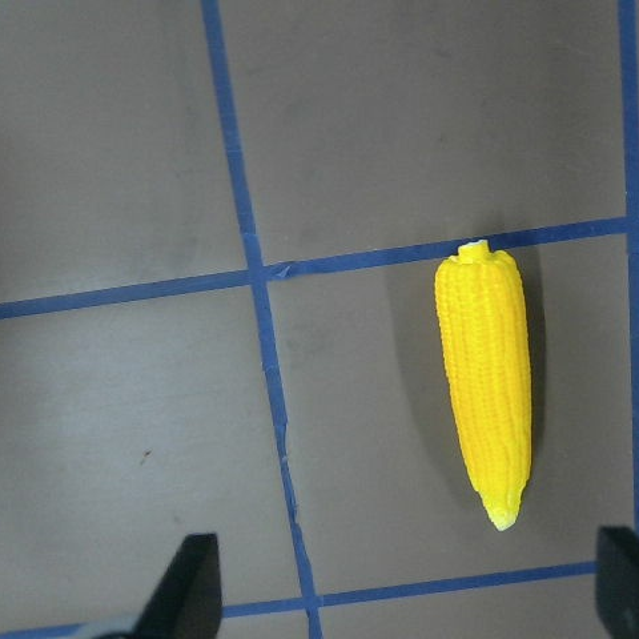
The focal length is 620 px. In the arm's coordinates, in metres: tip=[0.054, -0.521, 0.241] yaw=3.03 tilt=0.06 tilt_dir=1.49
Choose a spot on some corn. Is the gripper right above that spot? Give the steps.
Corn: pixel (487, 388)
Going straight down, the gripper lands at: (378, 349)
Error right in the image ≈ 0.062 m
Error up in the image ≈ -0.015 m
Image right, in the arm's axes = (cos(yaw), sin(yaw)) = (cos(3.03), sin(3.03)) = (-0.994, 0.111)
Image up, in the arm's axes = (-sin(yaw), cos(yaw)) = (-0.111, -0.994)
Move = error right · image right + error up · image up = 0.062 · (-0.994, 0.111) + (-0.015) · (-0.111, -0.994) = (-0.060, 0.022) m
Target = tip + move = (0.054, -0.521) + (-0.060, 0.022) = (-0.006, -0.499) m
Distance to move = √((-0.060)² + 0.022²) = 0.064 m
Lined up (within 0.02 m)? 0.064 ≥ 0.02, so no
